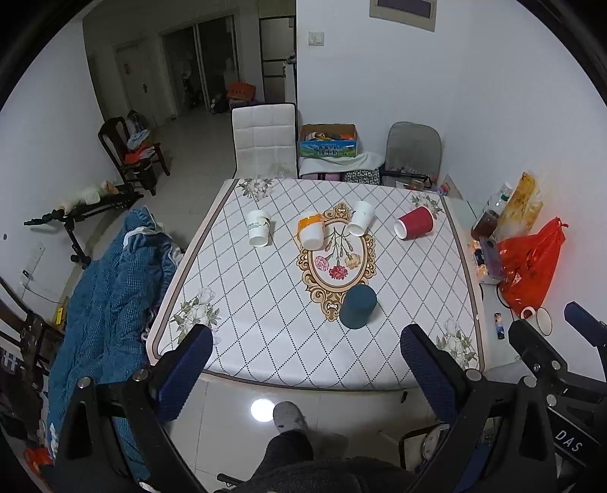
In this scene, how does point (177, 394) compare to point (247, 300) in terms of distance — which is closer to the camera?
point (177, 394)

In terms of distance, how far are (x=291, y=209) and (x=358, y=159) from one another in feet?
2.515

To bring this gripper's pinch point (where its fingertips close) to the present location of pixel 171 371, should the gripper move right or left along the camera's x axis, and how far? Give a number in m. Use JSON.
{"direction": "left", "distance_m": 0.050}

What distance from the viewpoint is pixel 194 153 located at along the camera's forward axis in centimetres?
255.9

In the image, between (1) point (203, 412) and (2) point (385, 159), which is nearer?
(1) point (203, 412)

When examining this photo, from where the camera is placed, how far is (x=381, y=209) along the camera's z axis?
76.6 cm

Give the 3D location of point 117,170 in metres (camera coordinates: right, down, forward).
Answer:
(-1.992, -0.924, 1.731)

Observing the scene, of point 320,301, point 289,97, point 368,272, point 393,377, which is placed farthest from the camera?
point 289,97

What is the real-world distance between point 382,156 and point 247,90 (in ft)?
10.395

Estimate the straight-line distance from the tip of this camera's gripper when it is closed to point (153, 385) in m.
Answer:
0.089

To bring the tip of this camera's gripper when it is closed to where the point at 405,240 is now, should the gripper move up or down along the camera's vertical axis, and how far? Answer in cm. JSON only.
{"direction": "up", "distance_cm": 8.9}

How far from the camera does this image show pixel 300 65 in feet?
3.371

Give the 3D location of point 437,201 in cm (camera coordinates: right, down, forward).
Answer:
(53.2, -22.7, 80.9)

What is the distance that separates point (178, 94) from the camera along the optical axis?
3407 mm

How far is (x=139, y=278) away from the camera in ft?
2.818

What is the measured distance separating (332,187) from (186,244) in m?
1.303

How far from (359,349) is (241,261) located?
391 millimetres

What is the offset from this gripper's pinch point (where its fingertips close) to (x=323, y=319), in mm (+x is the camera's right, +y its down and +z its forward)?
(44, 112, 403)

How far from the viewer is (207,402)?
3.193 ft

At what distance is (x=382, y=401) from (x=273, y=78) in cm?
440.4

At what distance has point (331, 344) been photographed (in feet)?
1.630

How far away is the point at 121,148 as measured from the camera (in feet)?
5.607

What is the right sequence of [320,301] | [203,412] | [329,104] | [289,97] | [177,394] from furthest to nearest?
[289,97], [329,104], [203,412], [320,301], [177,394]

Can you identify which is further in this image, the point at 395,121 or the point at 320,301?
the point at 395,121

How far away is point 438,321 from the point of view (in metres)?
0.518

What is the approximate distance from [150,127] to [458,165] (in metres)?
4.917

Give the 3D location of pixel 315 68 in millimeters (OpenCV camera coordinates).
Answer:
(59, -1121, 1036)
